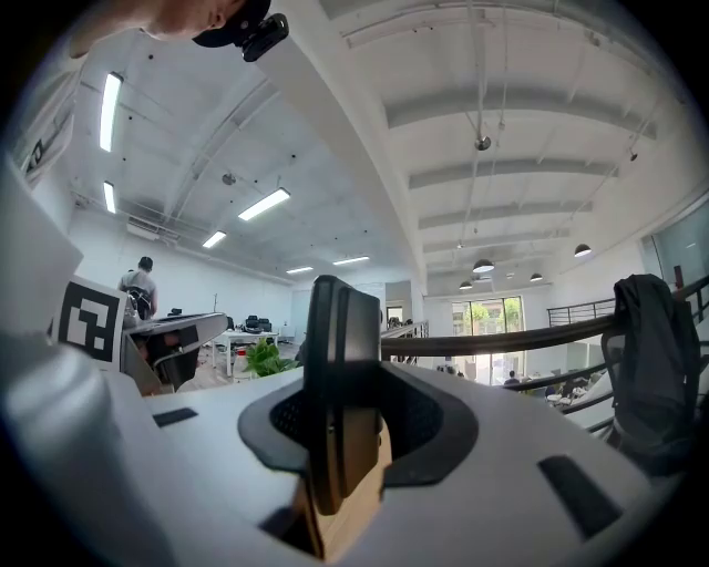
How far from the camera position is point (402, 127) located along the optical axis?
1797 mm

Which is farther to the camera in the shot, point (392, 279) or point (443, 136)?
point (392, 279)

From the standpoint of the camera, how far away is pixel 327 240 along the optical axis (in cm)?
577.8

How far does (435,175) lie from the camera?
2.886 metres

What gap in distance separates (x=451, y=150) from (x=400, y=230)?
6.785ft

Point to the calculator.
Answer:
(341, 377)

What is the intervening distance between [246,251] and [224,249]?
833 millimetres

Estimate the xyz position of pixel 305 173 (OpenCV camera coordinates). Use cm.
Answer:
(-101.3, -209.0, 285.4)

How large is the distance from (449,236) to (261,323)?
660.9 cm

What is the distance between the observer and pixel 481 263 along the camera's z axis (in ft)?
11.462

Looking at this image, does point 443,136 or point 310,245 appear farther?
point 310,245

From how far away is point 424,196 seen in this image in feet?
11.532

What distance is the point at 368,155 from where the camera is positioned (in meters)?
0.964

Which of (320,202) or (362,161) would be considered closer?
(362,161)

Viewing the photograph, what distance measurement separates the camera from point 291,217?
4.328 meters

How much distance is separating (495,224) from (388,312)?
4.511 m

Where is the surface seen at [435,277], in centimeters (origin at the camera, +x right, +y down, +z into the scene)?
(317.2, -14.5, 642.7)

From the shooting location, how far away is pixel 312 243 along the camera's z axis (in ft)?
19.425
